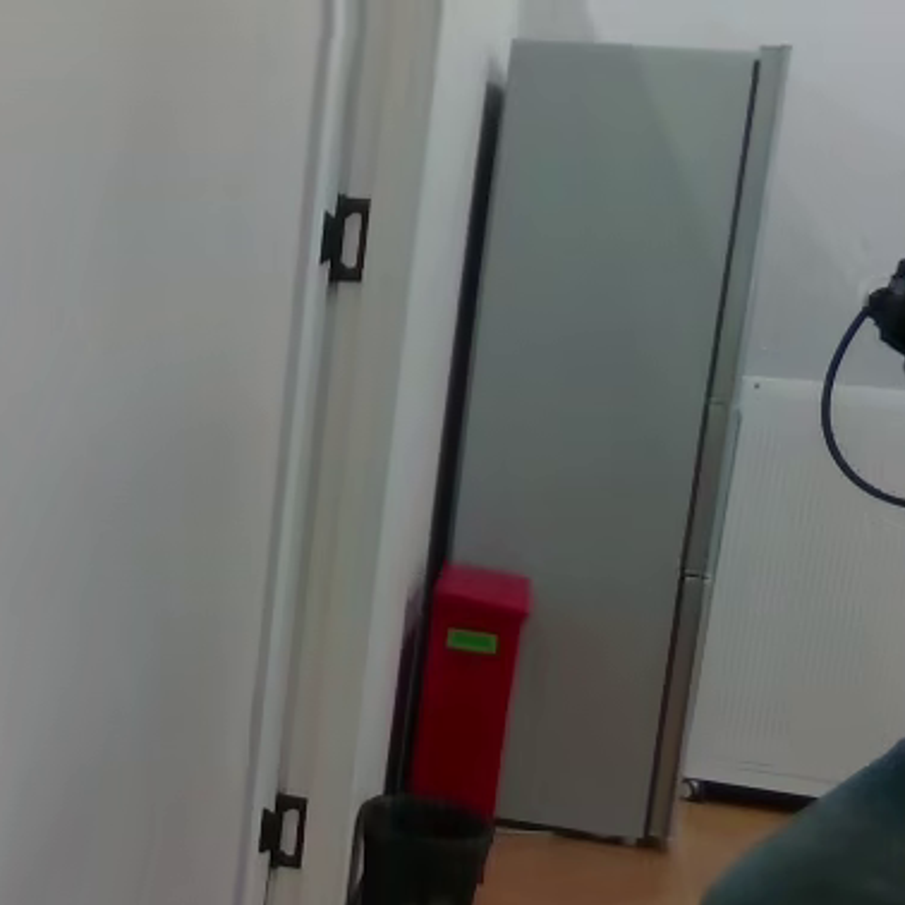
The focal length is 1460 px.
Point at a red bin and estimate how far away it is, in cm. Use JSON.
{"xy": [470, 683], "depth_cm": 291.5}
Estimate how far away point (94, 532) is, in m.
0.91
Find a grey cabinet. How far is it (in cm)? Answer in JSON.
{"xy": [616, 432], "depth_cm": 321.4}
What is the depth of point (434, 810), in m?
2.66
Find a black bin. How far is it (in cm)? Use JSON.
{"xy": [420, 884], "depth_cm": 253.0}
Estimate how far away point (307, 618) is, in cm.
240.2
